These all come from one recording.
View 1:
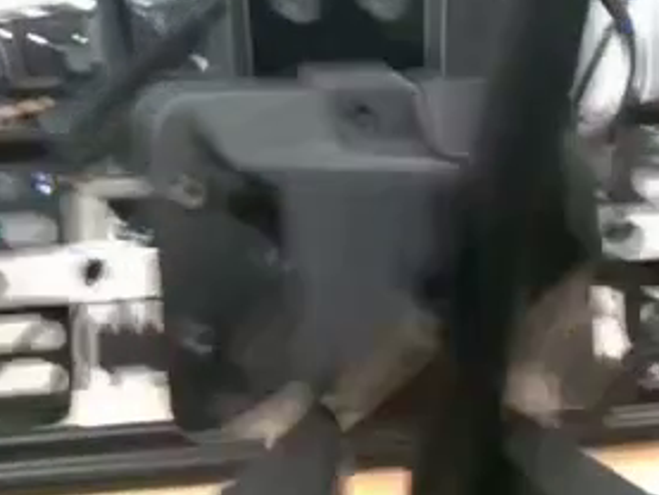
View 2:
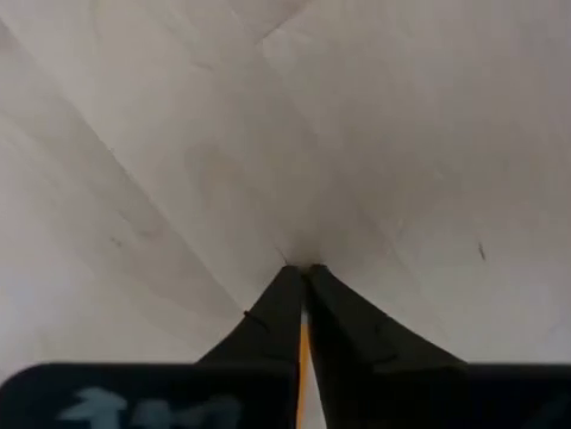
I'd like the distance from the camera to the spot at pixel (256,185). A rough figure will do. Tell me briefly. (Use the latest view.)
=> Along the camera's viewing axis, the spot at pixel (256,185) is 10 cm out.
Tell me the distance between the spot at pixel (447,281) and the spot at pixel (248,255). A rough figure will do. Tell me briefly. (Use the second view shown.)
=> Between the spot at pixel (447,281) and the spot at pixel (248,255), the distance is 5 cm.
